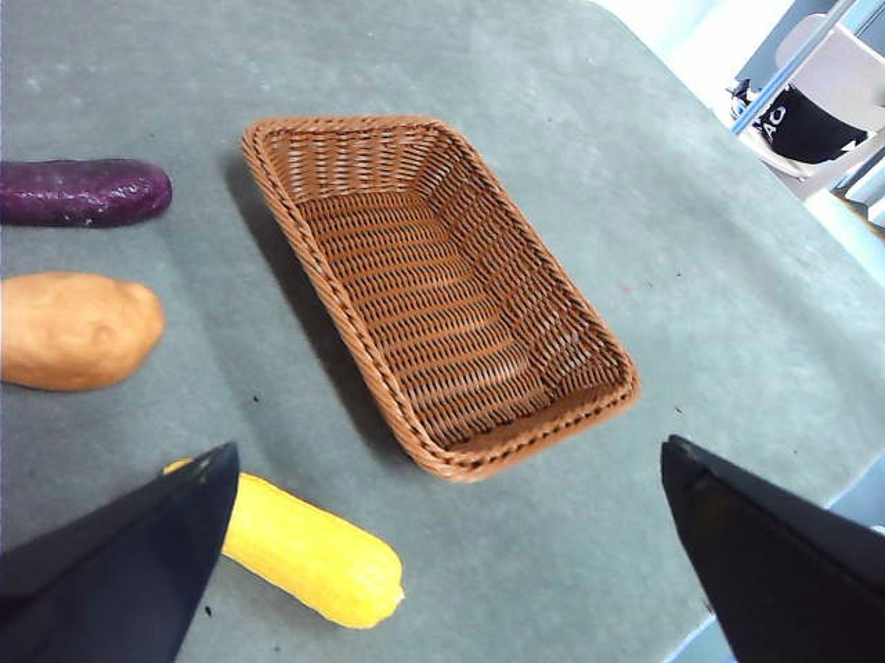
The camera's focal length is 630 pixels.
Carrying the purple eggplant at pixel column 103, row 192 to the yellow vegetable at pixel column 339, row 569 means a horizontal move to the right in the frame.
Comparing the basket at pixel column 487, row 359 with the potato at pixel column 78, row 330, the object closer to the gripper's fingertips is the potato.
Pushing the basket at pixel column 487, row 359 to the yellow vegetable at pixel column 339, row 569 moves it, in depth from the camera, closer
